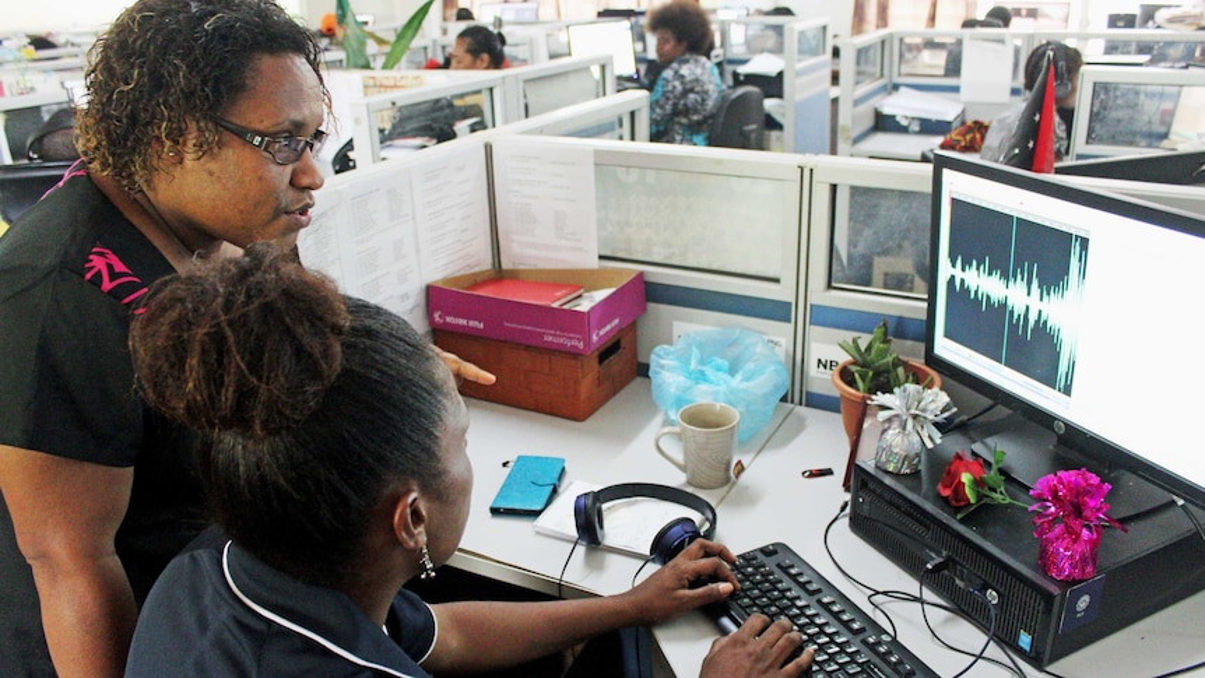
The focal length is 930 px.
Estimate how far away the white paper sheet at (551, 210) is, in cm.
166.9
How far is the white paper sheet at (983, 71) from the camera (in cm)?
376.2
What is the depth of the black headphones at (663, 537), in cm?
120.1
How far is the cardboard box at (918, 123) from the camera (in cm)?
398.0
